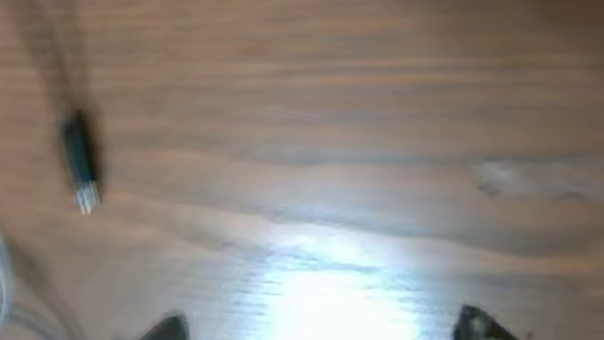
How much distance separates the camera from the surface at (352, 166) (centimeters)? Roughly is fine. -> ~20 centimeters
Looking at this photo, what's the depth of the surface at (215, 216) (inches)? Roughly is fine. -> ~9 inches
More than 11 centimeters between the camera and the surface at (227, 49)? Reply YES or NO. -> YES
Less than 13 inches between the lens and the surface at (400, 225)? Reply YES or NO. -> YES
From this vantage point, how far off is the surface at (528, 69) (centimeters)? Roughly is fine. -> ~17 centimeters
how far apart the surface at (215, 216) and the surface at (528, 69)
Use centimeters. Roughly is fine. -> ~14 centimeters
